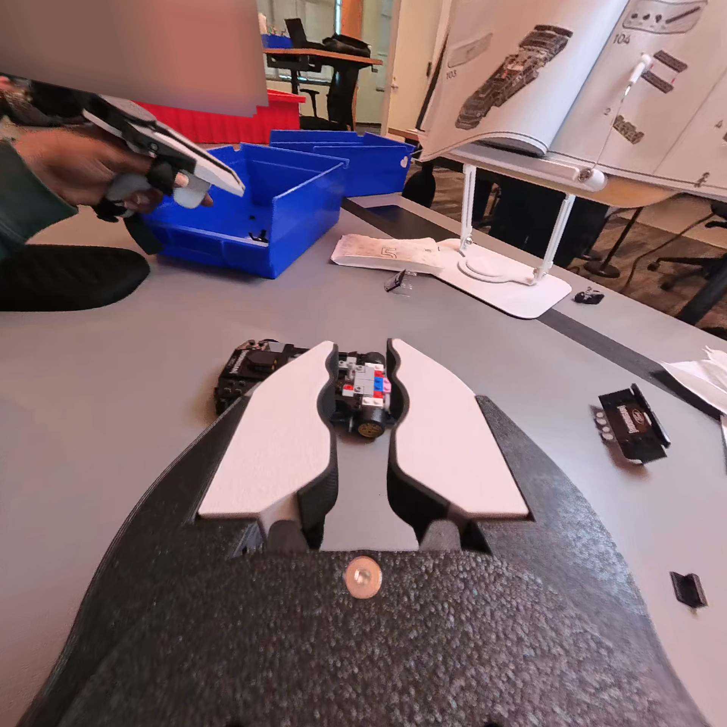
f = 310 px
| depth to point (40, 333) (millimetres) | 295 |
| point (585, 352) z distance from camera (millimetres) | 351 |
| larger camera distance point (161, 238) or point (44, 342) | point (161, 238) |
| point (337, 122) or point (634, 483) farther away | point (337, 122) |
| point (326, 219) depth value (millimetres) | 525 |
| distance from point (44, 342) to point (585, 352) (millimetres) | 559 |
